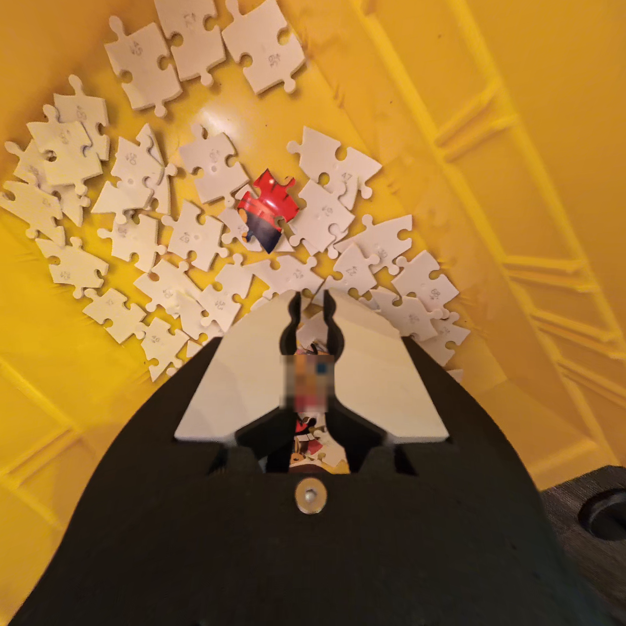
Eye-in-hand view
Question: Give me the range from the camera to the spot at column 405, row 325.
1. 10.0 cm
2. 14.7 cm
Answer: 2. 14.7 cm

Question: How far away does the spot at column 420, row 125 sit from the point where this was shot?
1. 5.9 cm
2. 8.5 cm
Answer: 2. 8.5 cm

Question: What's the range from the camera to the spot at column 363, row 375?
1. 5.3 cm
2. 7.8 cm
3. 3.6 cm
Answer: 2. 7.8 cm

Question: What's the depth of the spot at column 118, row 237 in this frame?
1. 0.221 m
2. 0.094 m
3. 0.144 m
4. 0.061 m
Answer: 3. 0.144 m

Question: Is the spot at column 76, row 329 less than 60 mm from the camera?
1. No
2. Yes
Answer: 1. No

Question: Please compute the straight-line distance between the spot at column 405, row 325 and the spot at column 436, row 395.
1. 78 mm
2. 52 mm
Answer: 1. 78 mm

